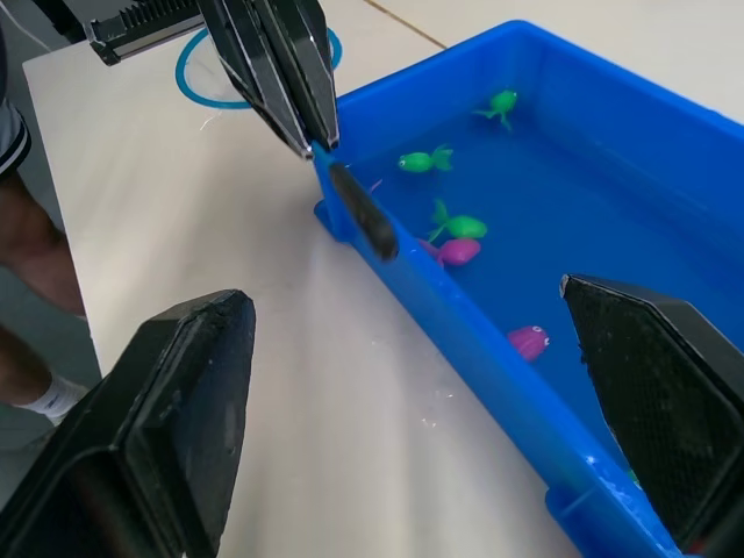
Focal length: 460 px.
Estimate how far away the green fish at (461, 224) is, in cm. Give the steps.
True span ~ 3.3 cm
Endpoints: (432, 220), (486, 228)
Span in pixels = sqrt((486 - 432)**2 + (228 - 220)**2) = 55 px
Depth = focal length * true span / span in pixels = 460 * 3.3 / 55 = 27.6 cm
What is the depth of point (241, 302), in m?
0.089
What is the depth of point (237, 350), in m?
0.082
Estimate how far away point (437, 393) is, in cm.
23.3
